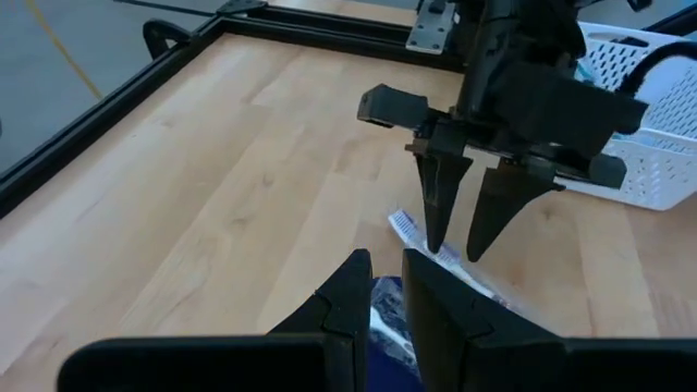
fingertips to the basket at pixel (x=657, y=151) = 0.290 m
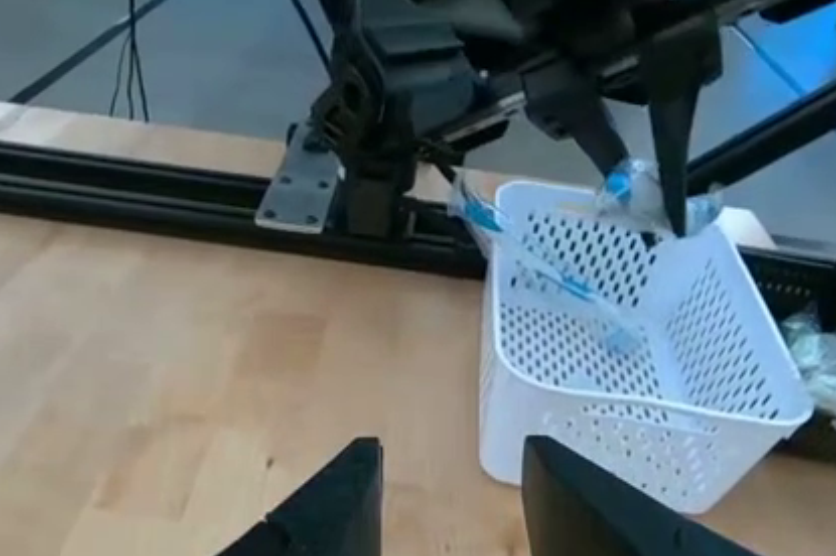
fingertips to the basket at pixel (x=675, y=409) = 0.207 m
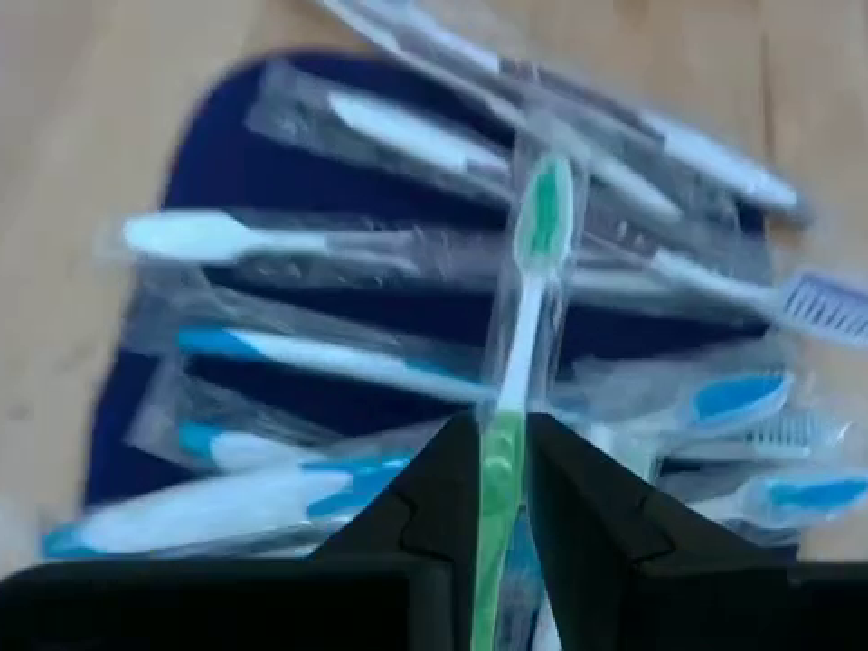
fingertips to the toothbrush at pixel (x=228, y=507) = 0.070 m
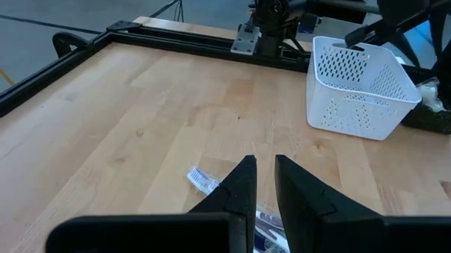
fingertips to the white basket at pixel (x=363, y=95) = 0.273 m
